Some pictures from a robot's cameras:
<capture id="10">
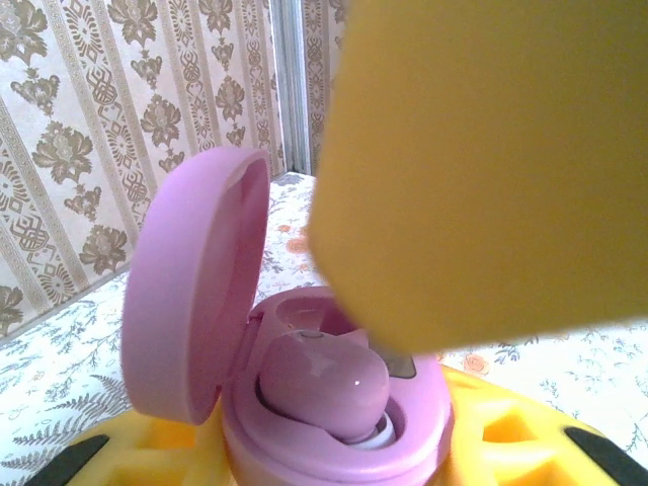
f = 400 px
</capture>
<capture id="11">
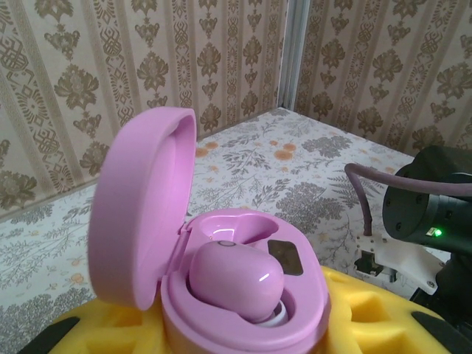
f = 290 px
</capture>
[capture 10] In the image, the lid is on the left.
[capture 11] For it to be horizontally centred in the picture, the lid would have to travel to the right.
